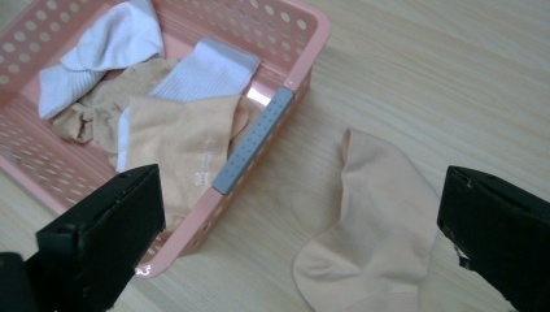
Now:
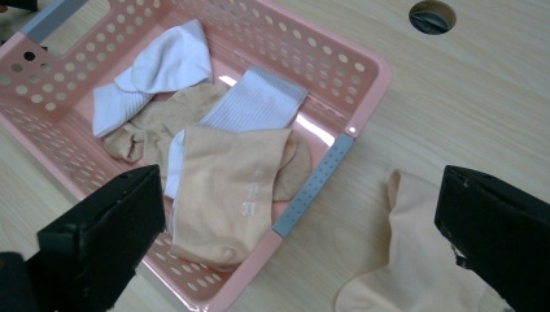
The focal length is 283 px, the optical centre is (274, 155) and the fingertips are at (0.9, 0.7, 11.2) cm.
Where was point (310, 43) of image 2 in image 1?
[253, 4]
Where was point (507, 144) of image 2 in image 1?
[458, 99]
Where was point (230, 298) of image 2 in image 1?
[167, 259]
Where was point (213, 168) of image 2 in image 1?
[161, 139]
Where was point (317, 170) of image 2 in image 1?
[255, 125]
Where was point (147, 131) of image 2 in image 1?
[96, 110]
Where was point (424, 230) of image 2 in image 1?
[377, 186]
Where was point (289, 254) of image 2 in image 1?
[246, 221]
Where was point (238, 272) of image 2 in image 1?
[175, 232]
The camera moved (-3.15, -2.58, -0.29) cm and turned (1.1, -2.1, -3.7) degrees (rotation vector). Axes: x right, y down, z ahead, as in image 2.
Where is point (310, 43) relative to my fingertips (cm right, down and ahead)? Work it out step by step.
Same point in image 1: (253, 4)
Lens distortion: small
With the camera's turn undone = (253, 4) rotated by (-1.1, 2.1, 3.7) degrees = (273, 10)
Parallax in x = 273 - 310 = -37 px
Pixels from centre = 273 - 274 = -1 px
Depth = (focal length * move right - pixels from centre * move ahead) / parallax = (283 * (-3.15) - (-1) * (-0.29)) / (-37) = (-891.45 - 0.29) / (-37) = -891.74 / (-37) = 24.1 cm
Right of the camera = (x - centre x) * depth / focal length = (310 - 274) * 24.1 / 283 = 3.1 cm
Down from the camera = (y - centre y) * depth / focal length = (43 - 155) * 24.1 / 283 = -9.5 cm
From the fingertips = (right, down, depth) - fingertips = (3.1, -9.5, 24.1) - (0.9, 0.7, 11.2) = (2.2, -10.2, 12.9) cm
Between the fingers? no
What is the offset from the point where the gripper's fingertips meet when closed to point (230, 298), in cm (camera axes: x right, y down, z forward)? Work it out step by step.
Same point in image 1: (167, 259)
Lens distortion: small
With the camera's turn undone = (167, 259) rotated by (-1.1, 2.1, 3.7) degrees = (171, 257)
Parallax in x = 171 - 230 = -59 px
Pixels from centre = 171 - 274 = -103 px
Depth = (focal length * move right - pixels from centre * move ahead) / parallax = (283 * (-3.15) - (-103) * (-0.29)) / (-59) = (-891.45 - 29.87) / (-59) = -921.32 / (-59) = 15.6 cm
Right of the camera = (x - centre x) * depth / focal length = (230 - 274) * 15.6 / 283 = -2.4 cm
Down from the camera = (y - centre y) * depth / focal length = (298 - 155) * 15.6 / 283 = 7.9 cm
From the fingertips = (right, down, depth) - fingertips = (-2.4, 7.9, 15.6) - (0.9, 0.7, 11.2) = (-3.3, 7.2, 4.4) cm
Between the fingers? no
